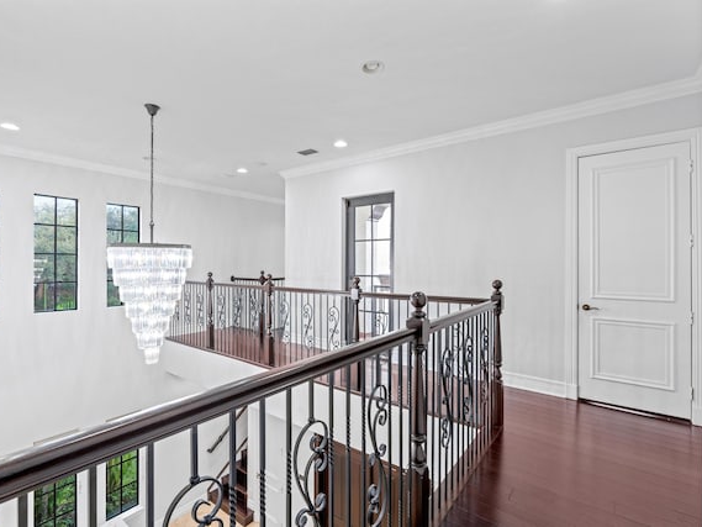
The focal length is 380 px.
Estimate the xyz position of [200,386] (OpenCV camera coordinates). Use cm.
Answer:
(-232, 189, 579)

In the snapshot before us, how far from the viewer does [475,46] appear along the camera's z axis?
267 centimetres

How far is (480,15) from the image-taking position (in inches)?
92.9

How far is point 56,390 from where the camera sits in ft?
16.8

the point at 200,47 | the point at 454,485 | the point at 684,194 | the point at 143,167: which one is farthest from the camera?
the point at 143,167

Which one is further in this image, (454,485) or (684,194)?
(684,194)

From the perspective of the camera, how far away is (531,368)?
12.8 feet

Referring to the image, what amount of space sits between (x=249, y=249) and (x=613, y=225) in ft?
21.0

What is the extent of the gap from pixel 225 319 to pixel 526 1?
5.61 meters

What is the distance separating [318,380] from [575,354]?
8.35ft

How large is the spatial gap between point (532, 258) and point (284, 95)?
9.43 ft

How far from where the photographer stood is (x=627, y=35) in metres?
2.57

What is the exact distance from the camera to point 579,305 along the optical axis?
12.0ft

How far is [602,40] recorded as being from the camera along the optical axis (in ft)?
8.57

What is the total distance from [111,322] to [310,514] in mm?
5821

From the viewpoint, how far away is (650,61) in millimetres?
2868

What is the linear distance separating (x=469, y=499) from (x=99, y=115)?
4.57 meters

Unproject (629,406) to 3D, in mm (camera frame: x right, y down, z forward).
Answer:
(2437, 1253, 3422)

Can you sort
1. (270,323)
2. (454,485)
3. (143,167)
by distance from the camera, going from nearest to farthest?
(454,485), (270,323), (143,167)

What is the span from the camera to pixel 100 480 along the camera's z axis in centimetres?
604

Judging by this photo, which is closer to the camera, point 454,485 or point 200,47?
point 454,485

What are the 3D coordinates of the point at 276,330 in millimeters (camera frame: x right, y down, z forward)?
(-1152, 1029, 5865)
